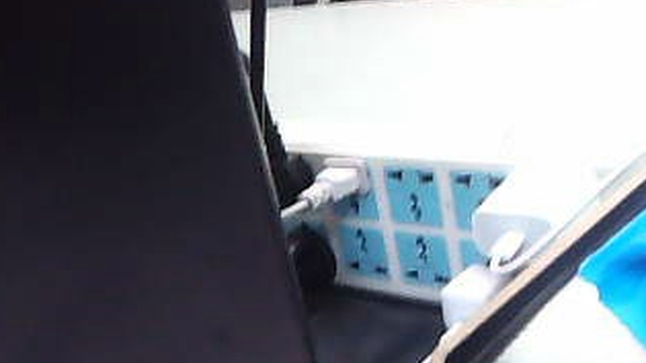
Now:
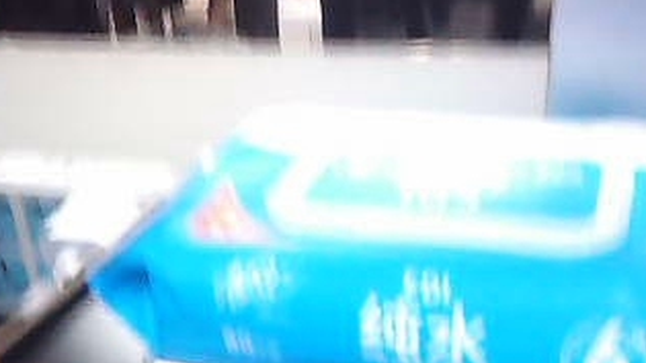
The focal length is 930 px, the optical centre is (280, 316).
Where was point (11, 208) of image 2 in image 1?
[435, 179]
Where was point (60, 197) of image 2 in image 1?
[494, 166]
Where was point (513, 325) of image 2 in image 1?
out of view
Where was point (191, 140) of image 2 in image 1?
out of view
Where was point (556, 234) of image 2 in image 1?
out of view
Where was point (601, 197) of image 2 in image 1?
out of view
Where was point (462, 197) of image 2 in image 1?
out of view
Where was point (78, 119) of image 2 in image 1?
[517, 74]
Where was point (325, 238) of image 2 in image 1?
out of view
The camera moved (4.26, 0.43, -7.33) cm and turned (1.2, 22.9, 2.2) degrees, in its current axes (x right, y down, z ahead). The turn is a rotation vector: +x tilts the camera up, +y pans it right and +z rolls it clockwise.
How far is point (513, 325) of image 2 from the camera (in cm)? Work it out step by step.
Same point in image 1: out of view, so can't triangulate
Depth ~ 26.3 cm
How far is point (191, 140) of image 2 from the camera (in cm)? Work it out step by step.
Same point in image 1: out of view, so can't triangulate
Depth ~ 54.8 cm
